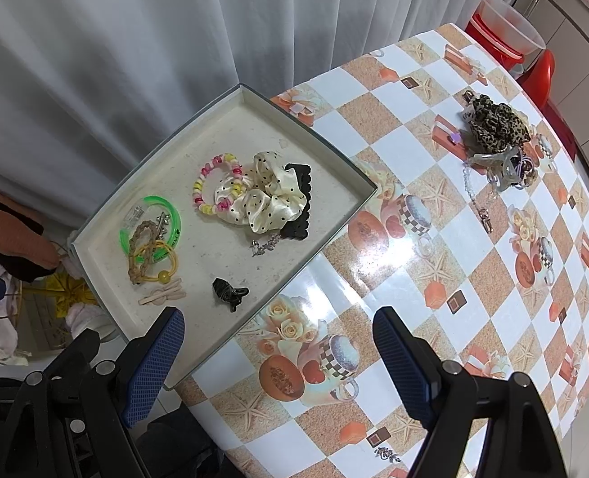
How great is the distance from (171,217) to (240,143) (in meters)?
0.120

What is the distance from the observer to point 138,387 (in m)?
0.068

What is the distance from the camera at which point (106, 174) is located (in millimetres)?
606

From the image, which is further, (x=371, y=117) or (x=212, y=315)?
(x=371, y=117)

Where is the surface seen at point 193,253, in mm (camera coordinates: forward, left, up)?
(281, 108, -15)

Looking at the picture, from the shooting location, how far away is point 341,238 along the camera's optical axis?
29.3cm

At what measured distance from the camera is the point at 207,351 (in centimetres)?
25.9

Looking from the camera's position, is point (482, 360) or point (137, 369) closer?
point (137, 369)

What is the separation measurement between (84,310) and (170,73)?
0.669 meters

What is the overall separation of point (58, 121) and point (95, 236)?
334mm

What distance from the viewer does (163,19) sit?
34.0cm

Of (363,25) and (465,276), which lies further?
(363,25)

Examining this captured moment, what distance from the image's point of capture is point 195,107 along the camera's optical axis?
2.020ft

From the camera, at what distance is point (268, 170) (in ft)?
0.842

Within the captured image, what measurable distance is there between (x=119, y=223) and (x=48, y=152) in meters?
0.365

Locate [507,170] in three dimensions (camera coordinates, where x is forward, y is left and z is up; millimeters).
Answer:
(285, -292, 92)

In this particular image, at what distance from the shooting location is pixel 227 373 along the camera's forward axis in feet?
0.843
